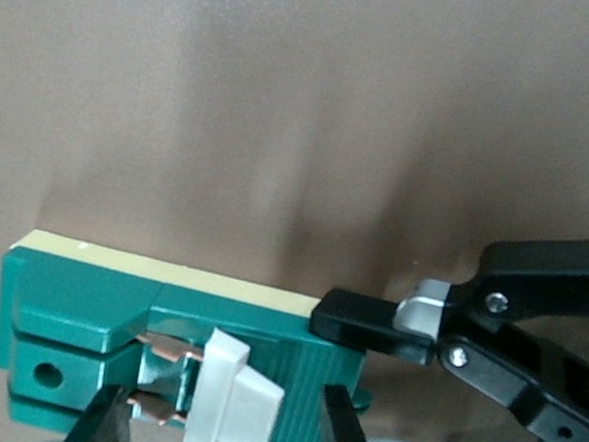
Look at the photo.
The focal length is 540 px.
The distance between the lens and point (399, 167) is 17.5 centimetres.
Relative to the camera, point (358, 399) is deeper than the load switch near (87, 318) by 2.7 centimetres.
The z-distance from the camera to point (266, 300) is 17.8 centimetres.
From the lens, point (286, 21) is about 16.2 centimetres away.
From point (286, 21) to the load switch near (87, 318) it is 10.4 centimetres.
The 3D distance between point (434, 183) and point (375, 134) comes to 2.5 centimetres.
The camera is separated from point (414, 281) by 18.6 centimetres.
